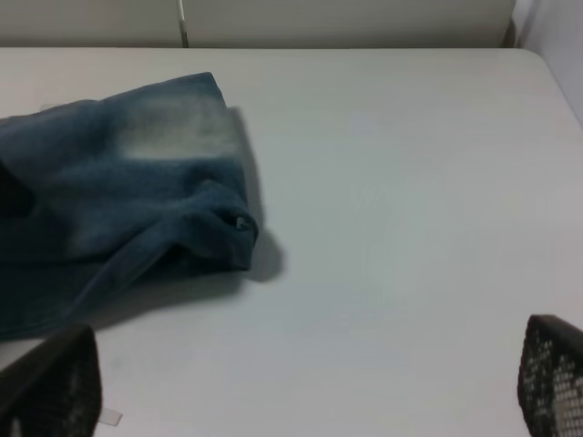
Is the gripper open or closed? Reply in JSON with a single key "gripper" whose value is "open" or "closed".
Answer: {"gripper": "open"}
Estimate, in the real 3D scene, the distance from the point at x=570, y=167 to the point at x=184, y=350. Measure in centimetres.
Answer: 41.2 cm
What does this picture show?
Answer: A dark blue piece of fabric lies bunched and partly folded on a plain pale surface, with dark gripper fingers at the lower left and right edges.
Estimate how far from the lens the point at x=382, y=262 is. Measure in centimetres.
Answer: 47.4 cm
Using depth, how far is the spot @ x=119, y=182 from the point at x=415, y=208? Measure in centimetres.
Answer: 26.9 cm
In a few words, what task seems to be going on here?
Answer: Handling or folding cloth
